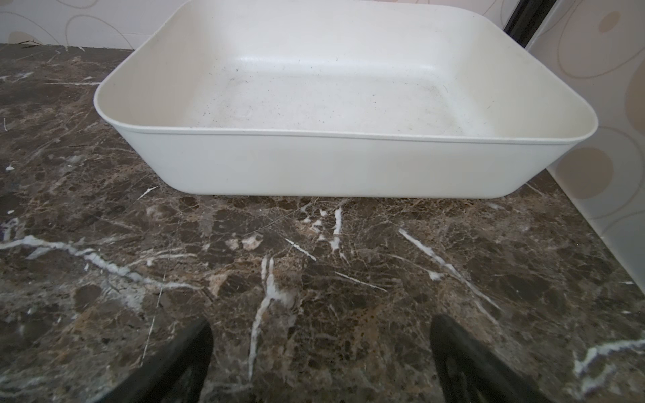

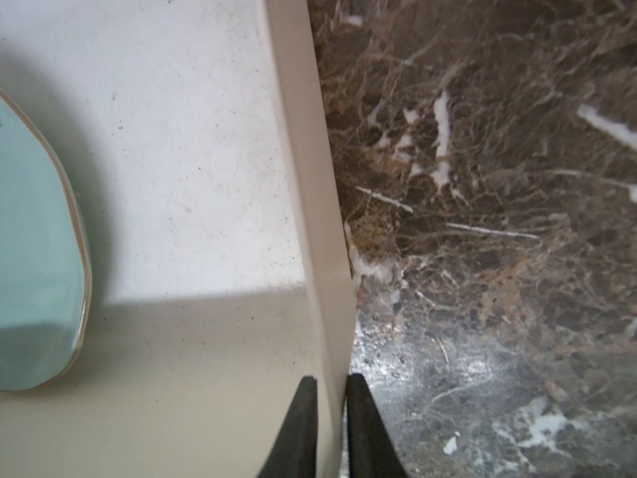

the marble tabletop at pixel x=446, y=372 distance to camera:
13.9 cm
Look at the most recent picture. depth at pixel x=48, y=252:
17.5 cm
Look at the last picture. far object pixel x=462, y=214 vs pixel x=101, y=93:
pixel x=101, y=93
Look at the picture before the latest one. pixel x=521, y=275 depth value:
17.6 cm
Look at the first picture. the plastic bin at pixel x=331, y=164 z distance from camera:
16.3 cm
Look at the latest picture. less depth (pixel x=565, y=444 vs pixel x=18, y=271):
pixel x=565, y=444
